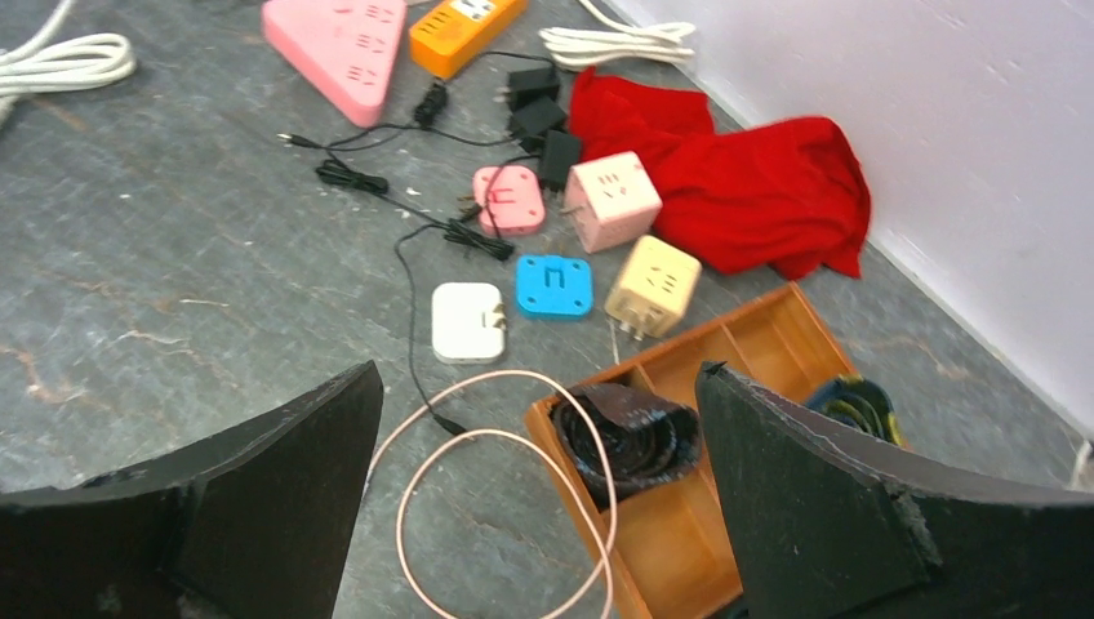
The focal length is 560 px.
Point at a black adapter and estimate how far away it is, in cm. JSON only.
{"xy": [564, 145], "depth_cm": 50.9}
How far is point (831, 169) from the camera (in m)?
0.517
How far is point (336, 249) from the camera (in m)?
0.464
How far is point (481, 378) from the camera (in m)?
0.415
